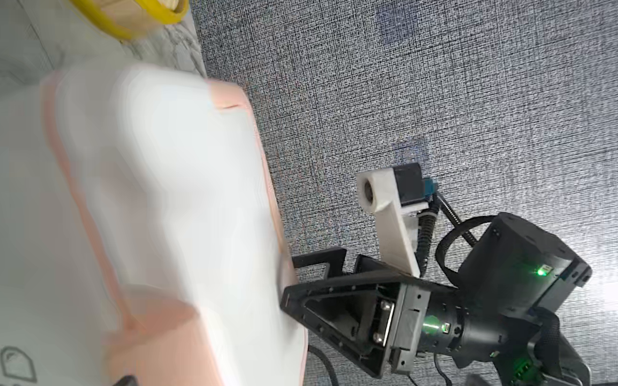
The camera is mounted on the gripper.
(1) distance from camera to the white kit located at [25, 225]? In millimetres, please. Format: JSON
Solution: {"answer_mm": 112}
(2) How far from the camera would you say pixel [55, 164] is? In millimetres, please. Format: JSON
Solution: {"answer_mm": 103}
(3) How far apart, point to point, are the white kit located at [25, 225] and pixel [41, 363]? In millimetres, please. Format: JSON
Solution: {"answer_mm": 57}
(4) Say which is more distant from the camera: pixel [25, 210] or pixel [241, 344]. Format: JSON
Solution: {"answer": "pixel [241, 344]"}
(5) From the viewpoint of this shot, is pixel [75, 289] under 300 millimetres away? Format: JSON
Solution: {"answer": true}
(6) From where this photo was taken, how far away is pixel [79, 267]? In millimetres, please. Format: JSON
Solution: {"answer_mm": 111}
